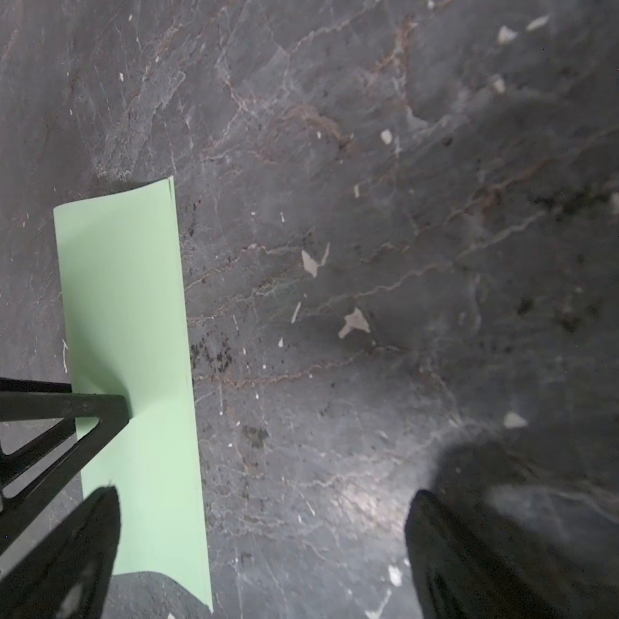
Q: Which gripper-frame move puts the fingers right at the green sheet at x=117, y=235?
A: 7.9 cm to the left; 2.9 cm up; 13.1 cm forward
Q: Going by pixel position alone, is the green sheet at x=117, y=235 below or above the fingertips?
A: above
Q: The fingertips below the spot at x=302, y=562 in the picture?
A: no
